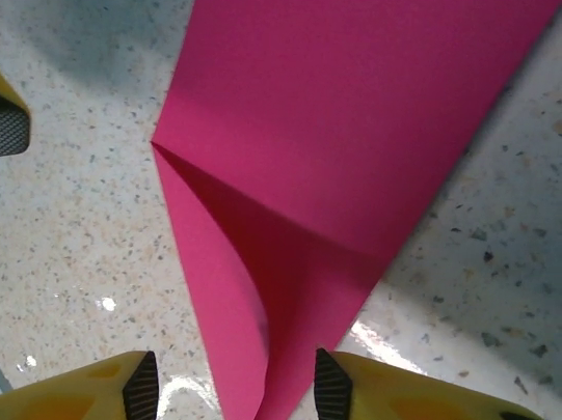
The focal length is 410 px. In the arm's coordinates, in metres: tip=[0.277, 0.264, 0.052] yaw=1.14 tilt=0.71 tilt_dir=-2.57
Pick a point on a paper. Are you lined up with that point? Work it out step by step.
Paper: at (345, 123)
Where the gripper would land if lowered vertically: (316, 319)
Gap right in the image ≈ 0.009 m
Gap up in the image ≈ 0.059 m
Image right, in the arm's axes = (cos(yaw), sin(yaw)) = (cos(1.14), sin(1.14)) = (0.418, 0.909)
Image up, in the arm's axes = (-sin(yaw), cos(yaw)) = (-0.909, 0.418)
Move = gap right × image right + gap up × image up = 0.009 × (0.418, 0.909) + 0.059 × (-0.909, 0.418) = (-0.050, 0.033) m
New position = tip + move = (0.277, 0.264) + (-0.050, 0.033) = (0.227, 0.297) m
Distance to move = √((-0.050)² + 0.033²) = 0.060 m
Lined up (within 0.02 m)? 0.060 ≥ 0.02, so no
